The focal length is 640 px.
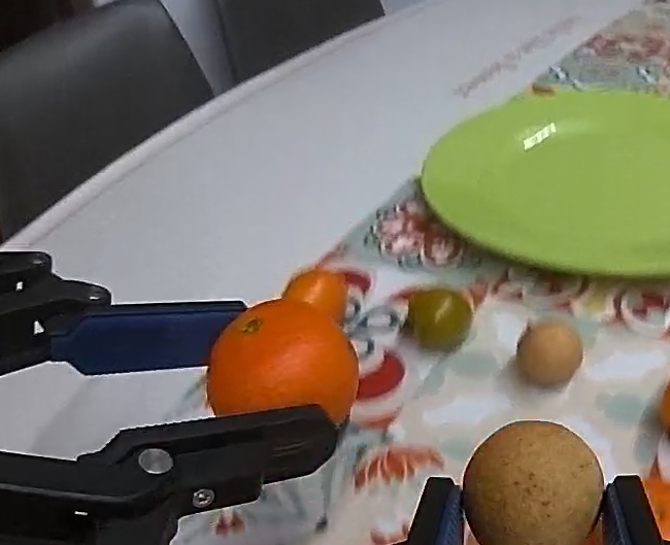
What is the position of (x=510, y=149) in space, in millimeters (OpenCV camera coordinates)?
(110, -80, 394)

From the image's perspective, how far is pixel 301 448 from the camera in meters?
0.140

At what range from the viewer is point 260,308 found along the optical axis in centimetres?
16.4

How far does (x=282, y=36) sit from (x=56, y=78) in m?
0.468

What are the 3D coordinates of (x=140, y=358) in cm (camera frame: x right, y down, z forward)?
(-5.6, 2.3, 17.5)

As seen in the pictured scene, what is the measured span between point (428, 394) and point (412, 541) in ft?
0.531

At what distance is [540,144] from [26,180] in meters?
0.752

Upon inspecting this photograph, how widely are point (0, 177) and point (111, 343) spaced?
2.664 ft

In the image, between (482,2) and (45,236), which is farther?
(482,2)

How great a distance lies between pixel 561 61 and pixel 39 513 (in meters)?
0.574

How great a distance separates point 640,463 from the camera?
7.86 inches

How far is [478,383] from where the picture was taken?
0.252 meters

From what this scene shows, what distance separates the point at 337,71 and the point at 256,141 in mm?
158

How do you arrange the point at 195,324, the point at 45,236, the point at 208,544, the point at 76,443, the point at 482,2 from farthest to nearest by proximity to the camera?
1. the point at 482,2
2. the point at 45,236
3. the point at 76,443
4. the point at 208,544
5. the point at 195,324

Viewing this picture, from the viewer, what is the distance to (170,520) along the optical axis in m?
0.110

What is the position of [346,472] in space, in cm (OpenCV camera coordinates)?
(0.2, 7.4, 23.3)

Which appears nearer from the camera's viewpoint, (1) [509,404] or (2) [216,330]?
(2) [216,330]

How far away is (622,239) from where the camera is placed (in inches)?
11.82

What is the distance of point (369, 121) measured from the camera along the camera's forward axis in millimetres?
506

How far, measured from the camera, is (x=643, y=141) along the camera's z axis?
0.377m

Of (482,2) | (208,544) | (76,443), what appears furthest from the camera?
(482,2)

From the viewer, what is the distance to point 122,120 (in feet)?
3.046

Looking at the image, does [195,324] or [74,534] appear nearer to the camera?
[74,534]
